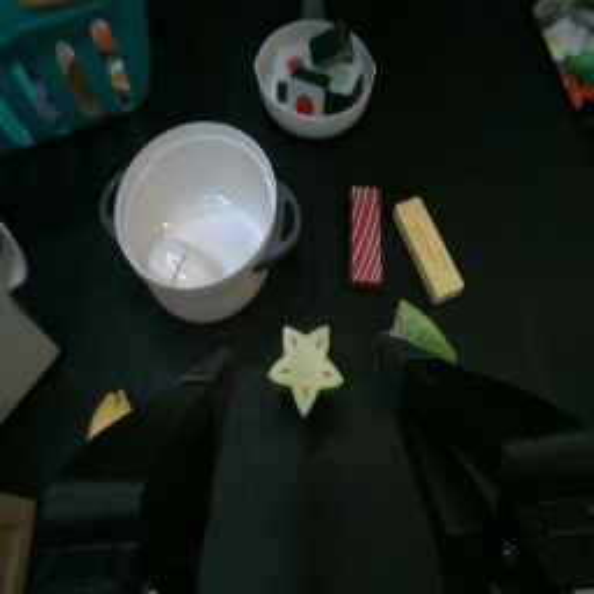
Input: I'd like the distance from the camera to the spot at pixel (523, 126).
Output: around 380 millimetres
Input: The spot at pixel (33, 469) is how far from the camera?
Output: around 249 millimetres
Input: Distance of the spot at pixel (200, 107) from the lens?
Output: around 387 millimetres
